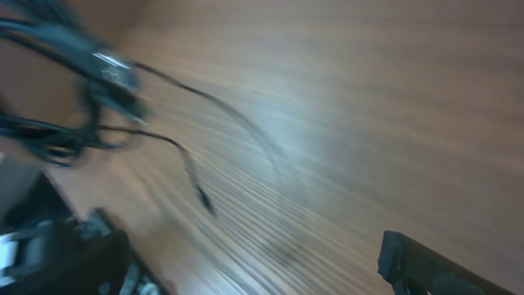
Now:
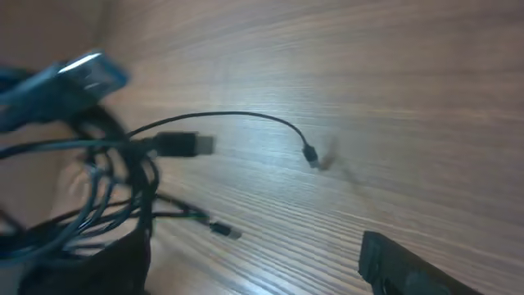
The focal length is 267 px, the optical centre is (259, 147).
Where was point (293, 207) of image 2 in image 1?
[300, 207]
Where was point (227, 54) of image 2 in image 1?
[269, 41]
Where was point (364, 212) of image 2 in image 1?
[371, 229]
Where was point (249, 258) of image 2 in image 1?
[243, 243]
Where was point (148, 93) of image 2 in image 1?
[179, 60]
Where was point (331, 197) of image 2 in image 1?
[341, 207]
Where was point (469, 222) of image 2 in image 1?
[476, 265]
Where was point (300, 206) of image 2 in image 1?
[308, 207]
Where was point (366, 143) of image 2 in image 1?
[390, 163]
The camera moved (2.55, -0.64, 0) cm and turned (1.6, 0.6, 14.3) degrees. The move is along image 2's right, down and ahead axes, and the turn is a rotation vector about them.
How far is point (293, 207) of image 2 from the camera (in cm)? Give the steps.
Match in image 1: (300, 207)
Lens distortion: small
Without the rotation = (300, 207) rotated by (-1.6, -0.6, -14.3) degrees = (312, 203)
Disparity in x = 312 − 293 = 19 px
Pixels from centre = 312 − 259 = 53 px
Depth = (focal length × move right − pixels from centre × move ahead) / disparity = (267 × 2.55 − 53 × 0) / 19 = (680.85 − 0) / 19 = 680.85 / 19 = 35.8 cm
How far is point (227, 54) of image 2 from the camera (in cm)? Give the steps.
Match in image 1: (269, 41)
Lens distortion: small
Without the rotation = (269, 41) rotated by (-1.6, -0.6, -14.3) degrees = (241, 51)
Disparity in x = 241 − 227 = 14 px
Pixels from centre = 241 − 259 = -18 px
Depth = (focal length × move right − pixels from centre × move ahead) / disparity = (267 × 2.55 − (-18) × 0) / 14 = (680.85 − 0) / 14 = 680.85 / 14 = 48.6 cm
